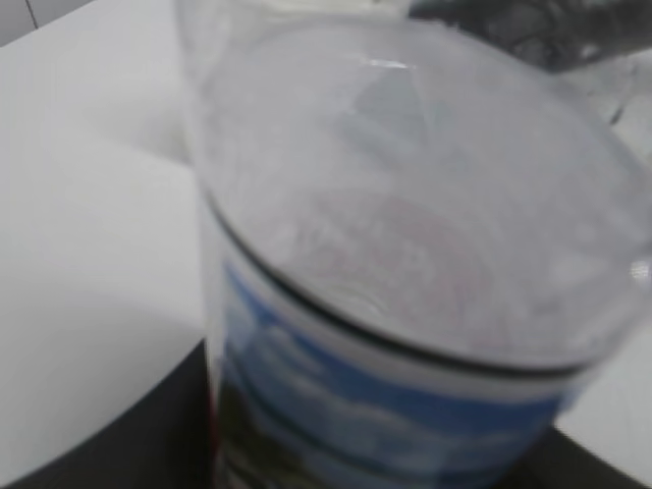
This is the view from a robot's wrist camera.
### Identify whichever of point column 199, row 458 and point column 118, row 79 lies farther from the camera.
point column 118, row 79

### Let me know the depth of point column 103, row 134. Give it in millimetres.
~281 mm

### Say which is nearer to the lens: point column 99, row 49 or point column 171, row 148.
point column 171, row 148

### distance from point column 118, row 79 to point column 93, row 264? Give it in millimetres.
~162 mm

